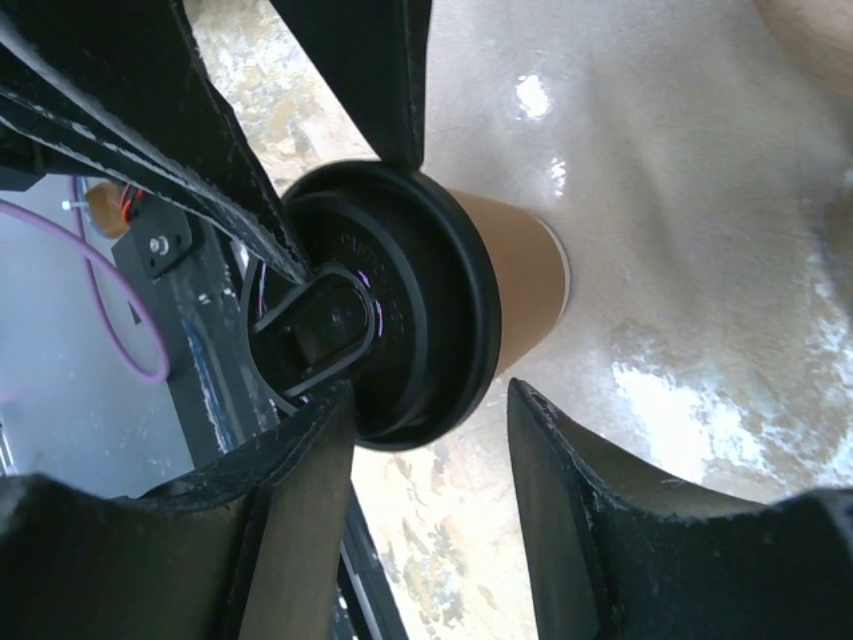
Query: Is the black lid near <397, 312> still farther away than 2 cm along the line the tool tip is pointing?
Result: Nope.
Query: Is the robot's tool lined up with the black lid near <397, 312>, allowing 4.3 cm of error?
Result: Yep.
